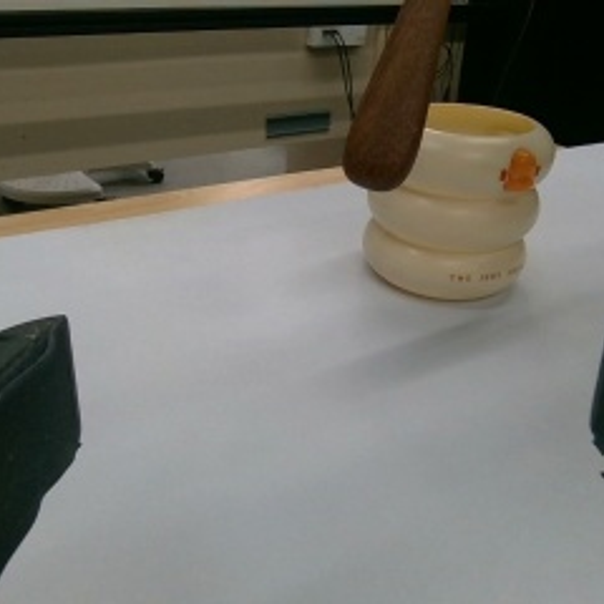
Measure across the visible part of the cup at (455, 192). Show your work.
Actual size ≈ 12.8 cm
Opposite edges: (426, 295), (481, 106)
Apparent size = sqrt((481 - 426)^2 + (295 - 106)^2) = 197 px
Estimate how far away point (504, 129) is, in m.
0.329
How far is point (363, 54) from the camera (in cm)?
152.5
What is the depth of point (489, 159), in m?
0.281
